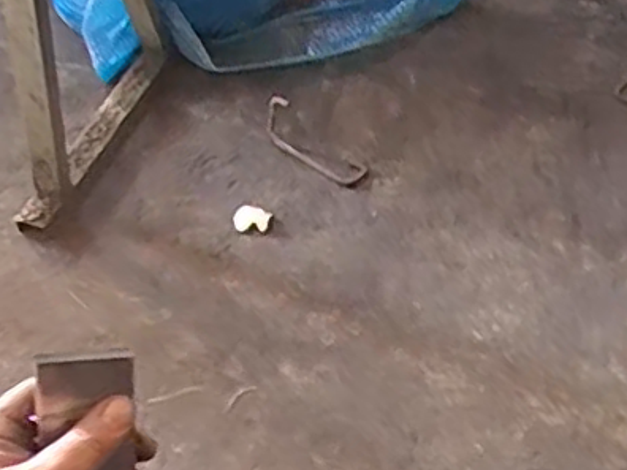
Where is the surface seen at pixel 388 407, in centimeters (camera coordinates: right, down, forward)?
(9.7, 22.2, 114.6)

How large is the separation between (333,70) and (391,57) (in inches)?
4.37

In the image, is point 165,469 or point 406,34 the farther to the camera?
point 406,34

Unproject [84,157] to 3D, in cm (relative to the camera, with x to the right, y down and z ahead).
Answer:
(-34.2, -11.7, 135.1)

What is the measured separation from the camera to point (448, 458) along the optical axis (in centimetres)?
111.6

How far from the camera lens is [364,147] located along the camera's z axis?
4.514 feet

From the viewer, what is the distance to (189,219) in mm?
1292

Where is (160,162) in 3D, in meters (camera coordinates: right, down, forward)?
(-0.232, -0.111, 1.365)

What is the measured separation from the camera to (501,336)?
1182 millimetres

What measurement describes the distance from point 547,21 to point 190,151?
0.696m

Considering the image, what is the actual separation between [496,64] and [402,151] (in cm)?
30.2

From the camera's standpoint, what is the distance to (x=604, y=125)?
1.441 meters

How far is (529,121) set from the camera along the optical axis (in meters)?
1.400

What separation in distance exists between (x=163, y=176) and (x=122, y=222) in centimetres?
9.5

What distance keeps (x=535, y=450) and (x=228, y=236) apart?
516 mm

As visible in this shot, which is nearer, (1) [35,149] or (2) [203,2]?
(1) [35,149]

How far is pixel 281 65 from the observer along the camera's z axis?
1479 mm

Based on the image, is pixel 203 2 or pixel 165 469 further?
pixel 203 2

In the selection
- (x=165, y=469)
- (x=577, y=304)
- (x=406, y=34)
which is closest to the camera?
(x=165, y=469)

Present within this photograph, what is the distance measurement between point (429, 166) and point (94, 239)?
19.84 inches

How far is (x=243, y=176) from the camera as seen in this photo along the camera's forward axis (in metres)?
1.350

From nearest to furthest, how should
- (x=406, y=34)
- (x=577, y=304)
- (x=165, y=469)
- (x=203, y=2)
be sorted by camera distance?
(x=165, y=469), (x=577, y=304), (x=203, y=2), (x=406, y=34)

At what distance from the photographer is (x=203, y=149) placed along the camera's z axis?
1.384m
